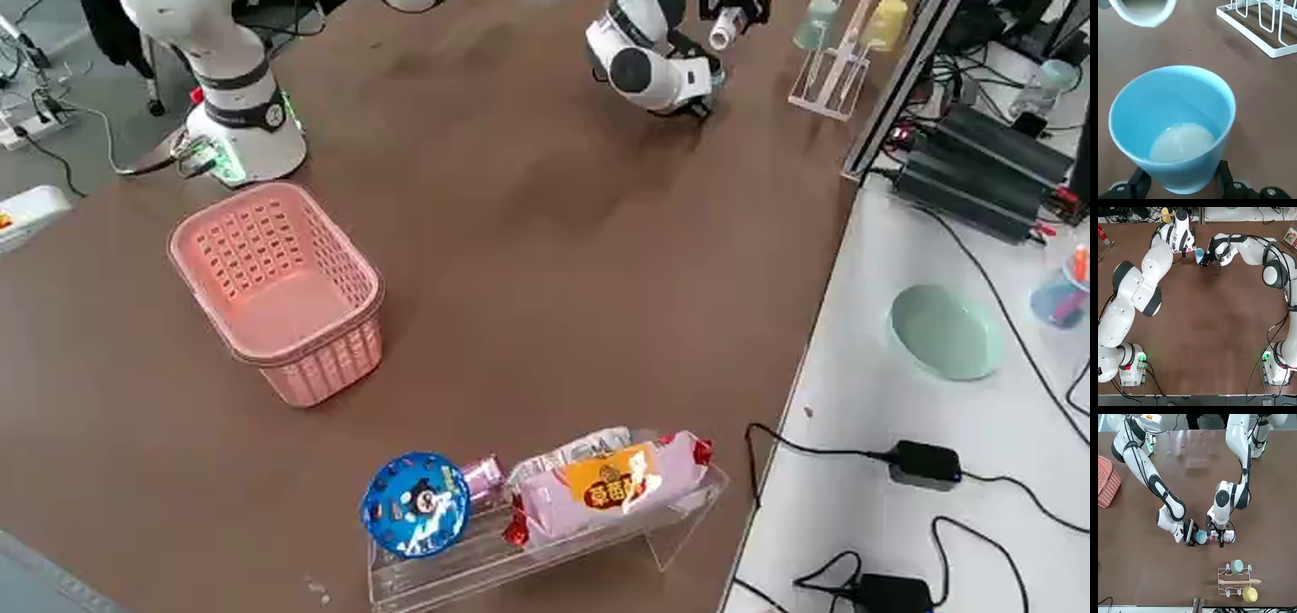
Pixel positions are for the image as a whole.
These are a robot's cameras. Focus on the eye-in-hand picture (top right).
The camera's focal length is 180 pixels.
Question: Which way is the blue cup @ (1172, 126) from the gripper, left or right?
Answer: left

